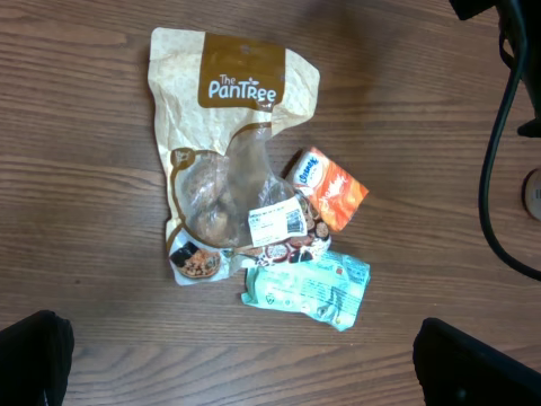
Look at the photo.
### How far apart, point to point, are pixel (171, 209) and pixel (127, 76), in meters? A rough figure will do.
0.13 m.

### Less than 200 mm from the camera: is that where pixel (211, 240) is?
No.

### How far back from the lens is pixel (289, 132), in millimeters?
373 mm.

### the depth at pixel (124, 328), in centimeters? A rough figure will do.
32 cm.

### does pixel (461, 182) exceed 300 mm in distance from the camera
Yes.

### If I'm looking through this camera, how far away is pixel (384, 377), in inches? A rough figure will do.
16 in.

